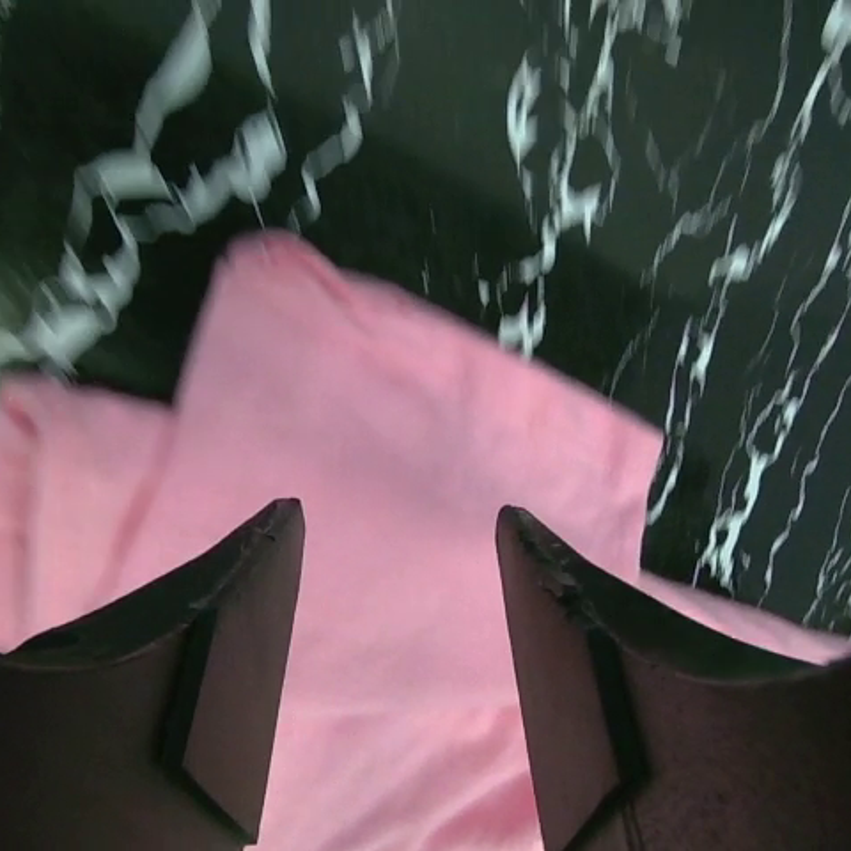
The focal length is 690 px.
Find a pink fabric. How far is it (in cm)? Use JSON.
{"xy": [337, 394], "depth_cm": 22.4}
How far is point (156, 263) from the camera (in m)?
0.192
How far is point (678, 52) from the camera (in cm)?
24.1
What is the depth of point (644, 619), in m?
0.086
